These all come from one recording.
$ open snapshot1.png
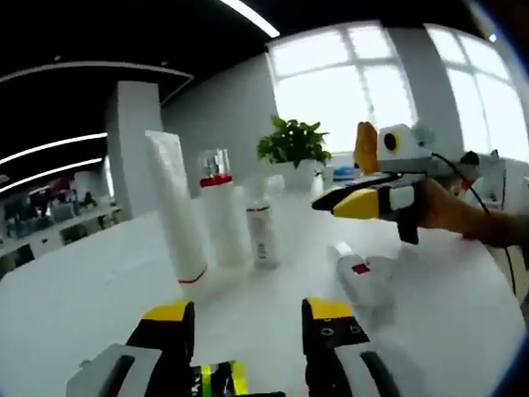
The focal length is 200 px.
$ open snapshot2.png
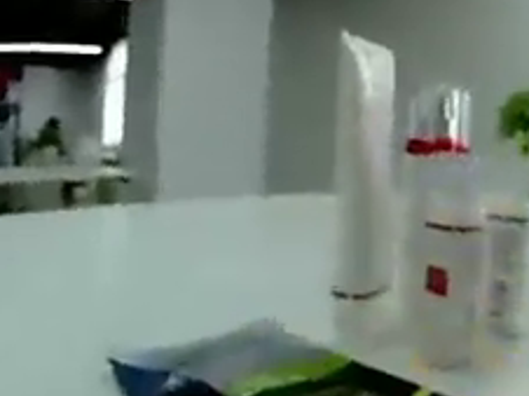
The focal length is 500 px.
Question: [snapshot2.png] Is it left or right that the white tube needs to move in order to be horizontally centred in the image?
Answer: left

